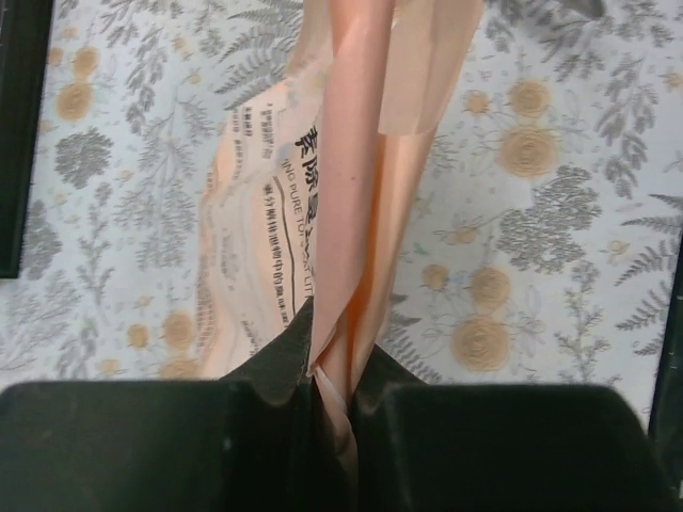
I'd like to know which is nearer the camera: the surface at column 137, row 264 or the surface at column 347, row 155.
=> the surface at column 347, row 155
Work out how far the surface at column 625, row 239 is from the camera's viewpoint.
=> about 290 mm
The surface at column 464, row 137 — depth?
=> about 321 mm
